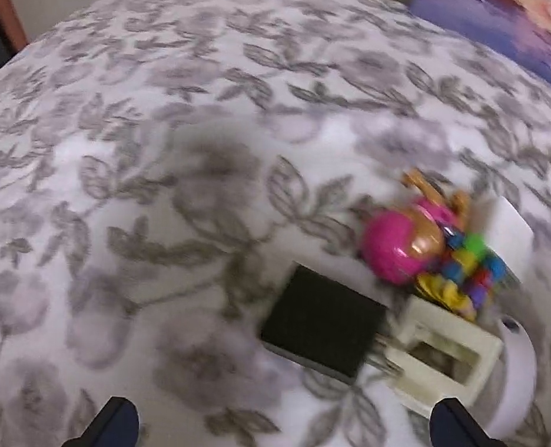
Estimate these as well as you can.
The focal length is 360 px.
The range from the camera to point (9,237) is twenty-three centimetres.
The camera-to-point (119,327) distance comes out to nineteen centimetres.
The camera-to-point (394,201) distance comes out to twenty-two centimetres.
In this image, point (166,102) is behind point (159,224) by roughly seven centimetres.
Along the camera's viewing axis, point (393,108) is twenty-seven centimetres out.
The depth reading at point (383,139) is twenty-five centimetres.
